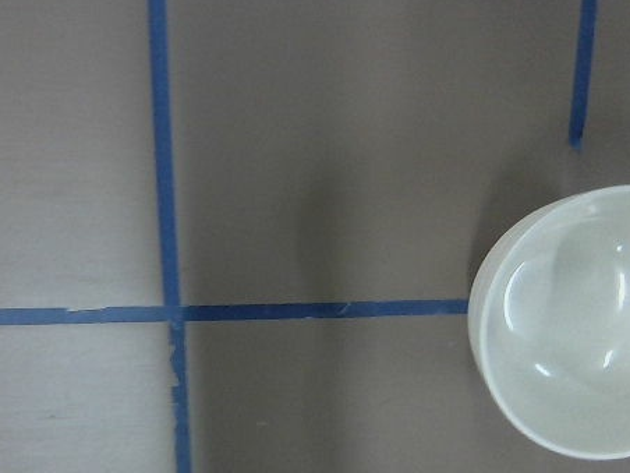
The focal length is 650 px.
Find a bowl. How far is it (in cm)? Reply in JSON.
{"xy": [586, 307], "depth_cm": 40.2}
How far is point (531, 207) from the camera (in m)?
0.393
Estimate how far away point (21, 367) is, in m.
0.388
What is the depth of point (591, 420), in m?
0.376
